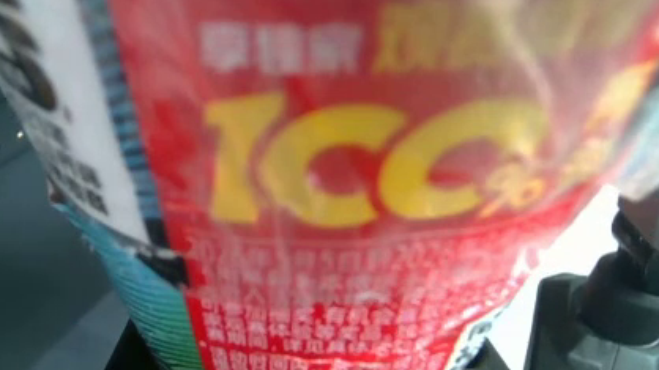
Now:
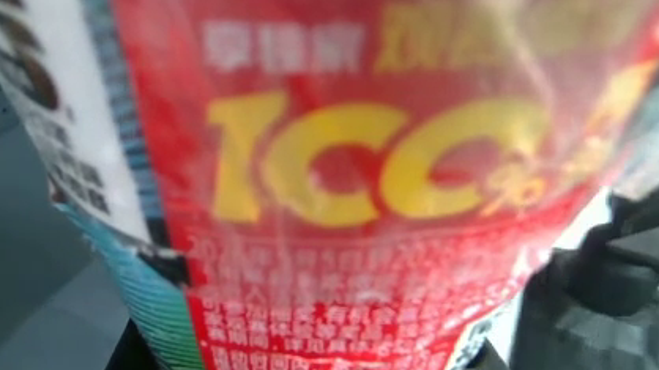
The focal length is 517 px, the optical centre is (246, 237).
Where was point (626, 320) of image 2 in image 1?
[640, 349]
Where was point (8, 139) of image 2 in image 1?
[23, 161]
